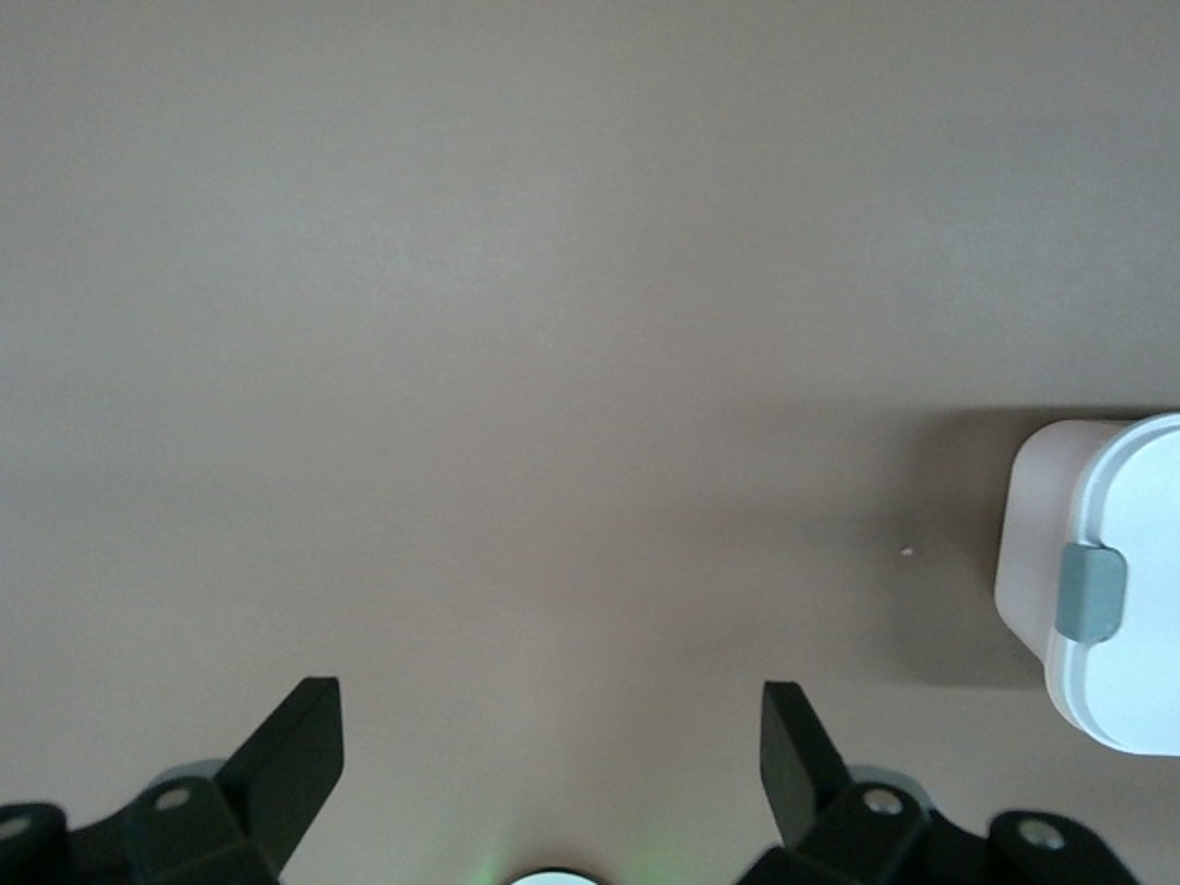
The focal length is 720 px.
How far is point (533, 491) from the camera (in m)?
0.623
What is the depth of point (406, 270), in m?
0.595
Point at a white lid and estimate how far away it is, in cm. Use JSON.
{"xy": [1116, 681], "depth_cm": 47.8}
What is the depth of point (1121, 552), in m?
0.464
